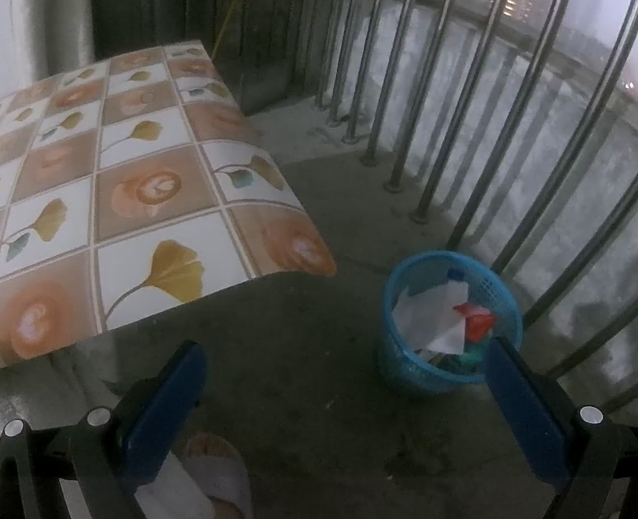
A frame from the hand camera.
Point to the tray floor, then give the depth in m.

No tray floor in view, so I can't say.

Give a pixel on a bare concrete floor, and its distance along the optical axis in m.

(337, 418), 0.561 m

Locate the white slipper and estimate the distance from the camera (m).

(224, 485), 0.411 m

